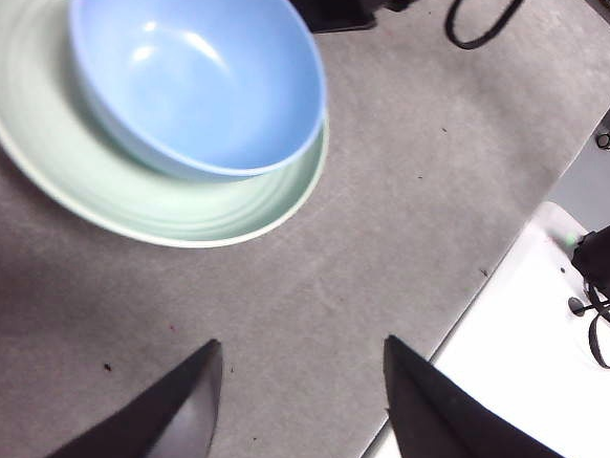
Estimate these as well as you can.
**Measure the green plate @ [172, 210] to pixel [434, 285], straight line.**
About 0.225 m

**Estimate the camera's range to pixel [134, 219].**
About 0.298 m

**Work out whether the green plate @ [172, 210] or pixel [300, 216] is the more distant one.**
Pixel [300, 216]

